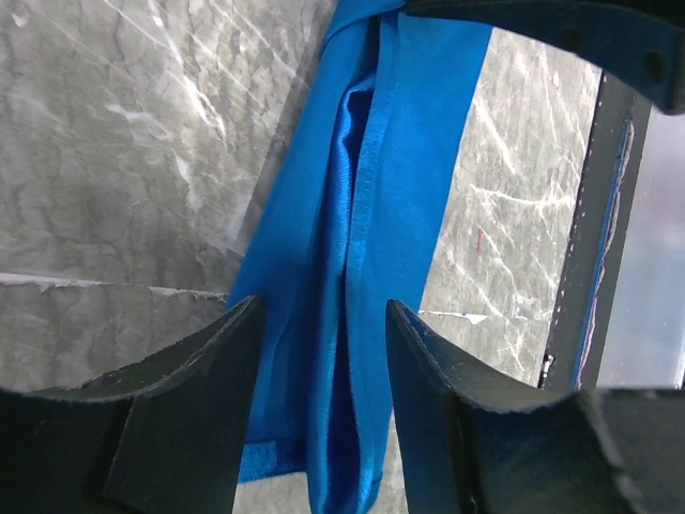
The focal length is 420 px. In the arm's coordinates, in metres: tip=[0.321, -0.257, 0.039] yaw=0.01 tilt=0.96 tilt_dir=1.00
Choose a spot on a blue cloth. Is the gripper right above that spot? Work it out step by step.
Blue cloth: at (344, 243)
Spot straight below the gripper: (298, 300)
Offset right in the image ≈ 0.017 m
Offset up in the image ≈ 0.022 m
Image right, in the arm's axes = (cos(yaw), sin(yaw)) = (cos(0.01), sin(0.01)) = (1.000, 0.010)
Image up, in the arm's axes = (-sin(yaw), cos(yaw)) = (-0.010, 1.000)
Move = offset right × image right + offset up × image up = 0.017 × (1.000, 0.010) + 0.022 × (-0.010, 1.000) = (0.017, 0.022) m
Goal = tip + move = (0.321, -0.257) + (0.017, 0.022) = (0.338, -0.235) m
Length of the move = √(0.017² + 0.022²) = 0.028 m
Lined up (within 0.02 m)? 0.028 ≥ 0.02, so no
